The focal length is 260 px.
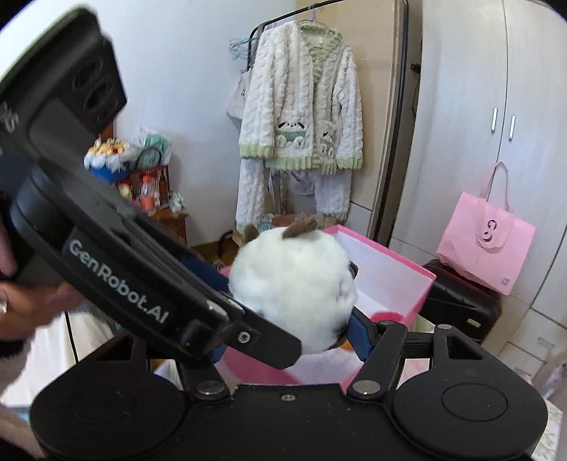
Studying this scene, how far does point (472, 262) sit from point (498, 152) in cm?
41.0

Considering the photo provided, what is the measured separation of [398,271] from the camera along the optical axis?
0.412 m

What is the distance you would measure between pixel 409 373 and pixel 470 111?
90.6cm

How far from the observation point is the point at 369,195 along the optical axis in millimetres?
1246

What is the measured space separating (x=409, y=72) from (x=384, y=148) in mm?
436

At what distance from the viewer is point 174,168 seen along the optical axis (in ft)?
4.449

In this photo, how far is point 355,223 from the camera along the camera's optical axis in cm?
136.4

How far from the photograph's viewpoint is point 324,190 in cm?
129.6

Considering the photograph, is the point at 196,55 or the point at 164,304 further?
the point at 196,55

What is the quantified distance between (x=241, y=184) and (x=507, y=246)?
103.7cm

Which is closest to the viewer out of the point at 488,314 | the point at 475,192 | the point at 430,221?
the point at 488,314

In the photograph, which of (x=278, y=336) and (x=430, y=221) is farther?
(x=430, y=221)

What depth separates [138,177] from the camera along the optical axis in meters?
1.111

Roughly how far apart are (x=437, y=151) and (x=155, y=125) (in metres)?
1.350

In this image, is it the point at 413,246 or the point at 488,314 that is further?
the point at 413,246

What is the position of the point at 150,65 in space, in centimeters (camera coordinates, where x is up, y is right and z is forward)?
(96.3, -70.8, 97.2)

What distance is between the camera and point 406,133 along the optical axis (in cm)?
105.7

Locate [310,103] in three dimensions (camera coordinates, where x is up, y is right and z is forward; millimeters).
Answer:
(587, 90, 926)

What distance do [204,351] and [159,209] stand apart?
3.997 ft

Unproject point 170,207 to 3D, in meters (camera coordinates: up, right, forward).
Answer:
(0.213, -0.554, 1.159)

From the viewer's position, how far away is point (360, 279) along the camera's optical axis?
480 mm

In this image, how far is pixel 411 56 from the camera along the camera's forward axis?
91.4 cm

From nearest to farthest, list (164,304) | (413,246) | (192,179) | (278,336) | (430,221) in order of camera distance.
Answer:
(164,304) < (278,336) < (430,221) < (413,246) < (192,179)
